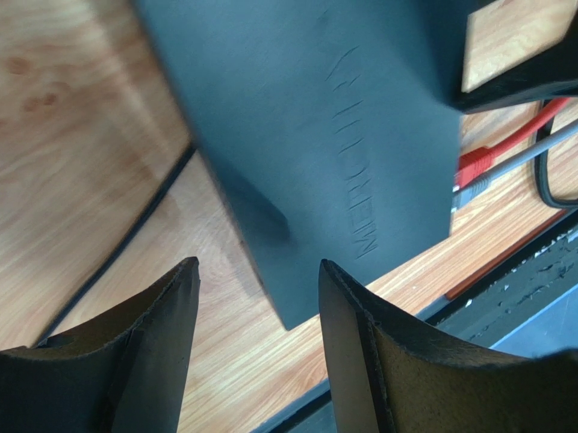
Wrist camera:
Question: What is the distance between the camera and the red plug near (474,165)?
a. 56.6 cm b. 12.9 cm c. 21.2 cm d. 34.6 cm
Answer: c

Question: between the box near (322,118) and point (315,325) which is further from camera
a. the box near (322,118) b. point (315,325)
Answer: b

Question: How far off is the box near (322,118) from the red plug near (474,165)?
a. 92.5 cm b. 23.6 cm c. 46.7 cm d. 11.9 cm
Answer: d

